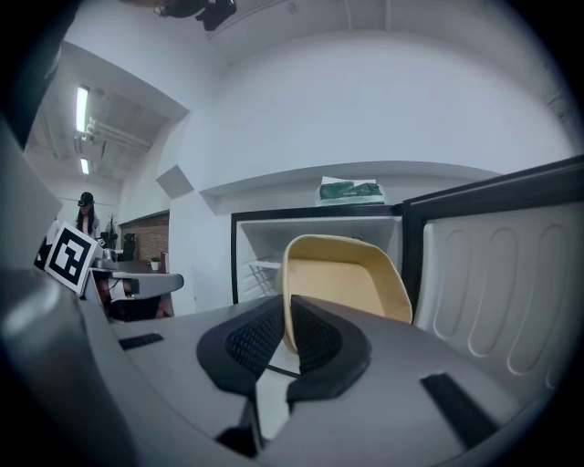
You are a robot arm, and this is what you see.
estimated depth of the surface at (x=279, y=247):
524 mm
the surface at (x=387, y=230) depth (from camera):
257 mm
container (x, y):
(x=342, y=286)
